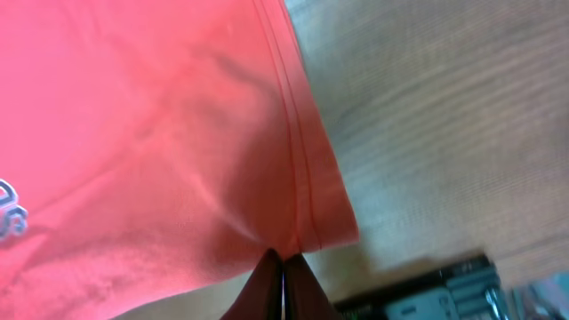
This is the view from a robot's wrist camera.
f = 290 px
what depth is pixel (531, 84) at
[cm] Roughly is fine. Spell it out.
twenty-four centimetres
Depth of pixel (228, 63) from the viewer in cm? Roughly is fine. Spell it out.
twenty-four centimetres
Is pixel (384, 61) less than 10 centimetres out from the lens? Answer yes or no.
no
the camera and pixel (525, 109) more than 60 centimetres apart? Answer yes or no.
no
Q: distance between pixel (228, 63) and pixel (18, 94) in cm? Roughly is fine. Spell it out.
twenty centimetres
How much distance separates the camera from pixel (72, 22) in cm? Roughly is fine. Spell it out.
twenty-four centimetres
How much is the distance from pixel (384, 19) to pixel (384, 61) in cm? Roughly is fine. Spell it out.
three centimetres
